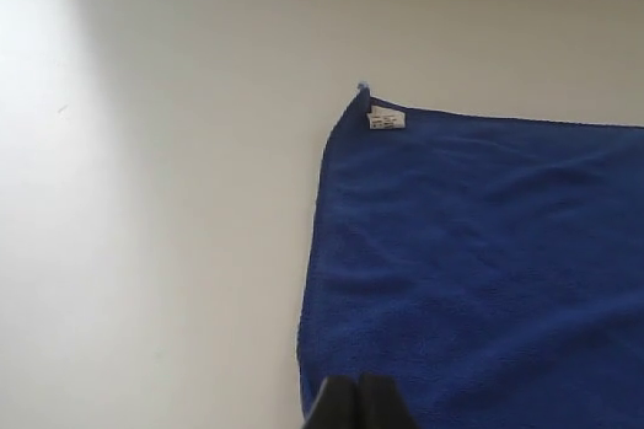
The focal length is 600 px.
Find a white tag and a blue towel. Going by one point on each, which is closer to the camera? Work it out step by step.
White tag: pixel (381, 117), depth: about 42.0 cm
Blue towel: pixel (540, 274), depth: about 32.1 cm
Depths: 32.1 < 42.0
Closer: blue towel
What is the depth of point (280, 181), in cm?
37.3
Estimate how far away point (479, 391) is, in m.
0.27
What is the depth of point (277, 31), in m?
0.53
